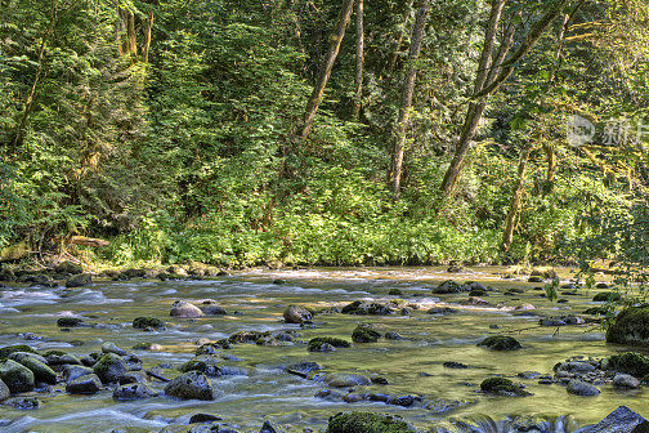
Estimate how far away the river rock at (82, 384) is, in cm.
624.2
